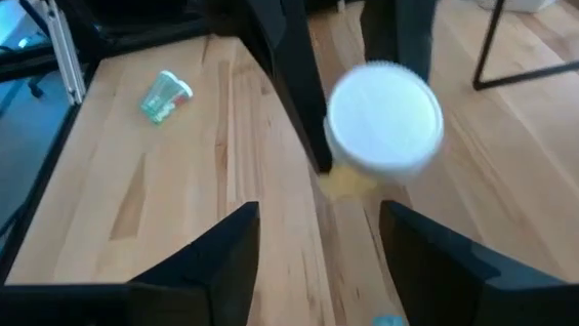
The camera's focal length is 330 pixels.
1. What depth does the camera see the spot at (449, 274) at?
Approximately 0.068 meters
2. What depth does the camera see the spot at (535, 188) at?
Approximately 0.289 meters
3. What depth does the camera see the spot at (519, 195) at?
Approximately 0.288 meters
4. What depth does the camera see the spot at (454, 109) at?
Approximately 0.358 meters
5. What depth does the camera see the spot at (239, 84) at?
Approximately 0.451 meters
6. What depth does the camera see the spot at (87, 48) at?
Approximately 0.536 meters
